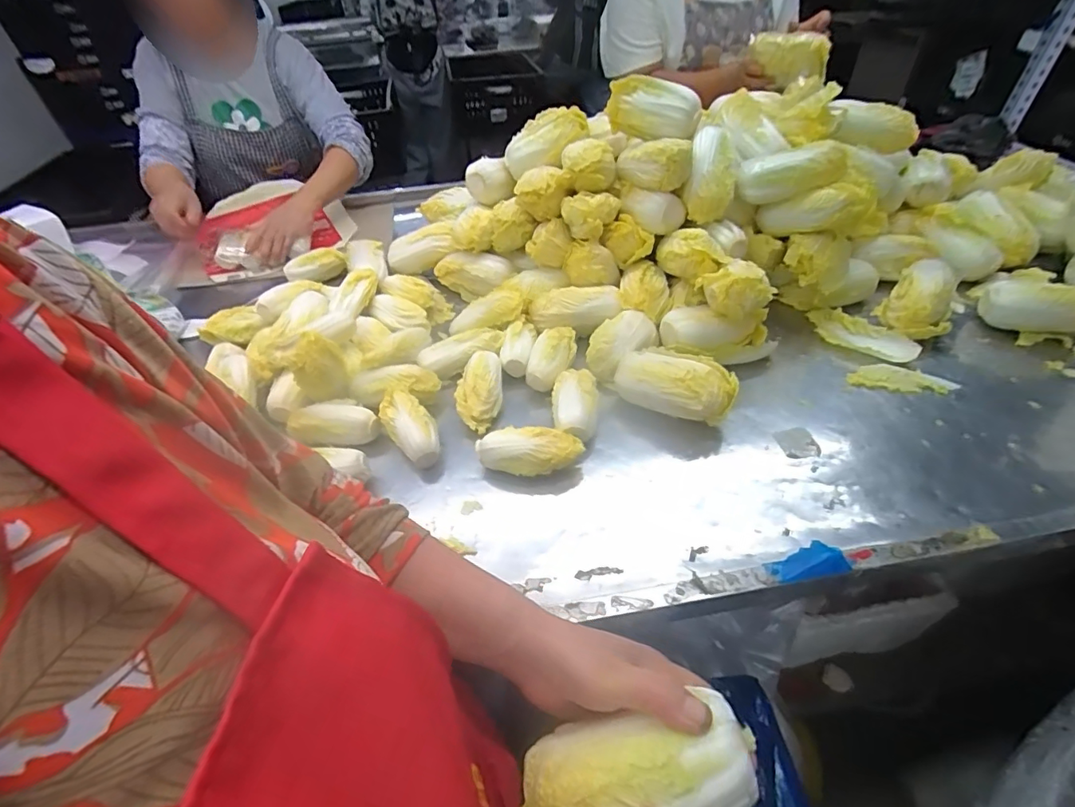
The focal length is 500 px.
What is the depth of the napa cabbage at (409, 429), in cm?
60.5
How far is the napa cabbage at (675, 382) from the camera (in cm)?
62.3
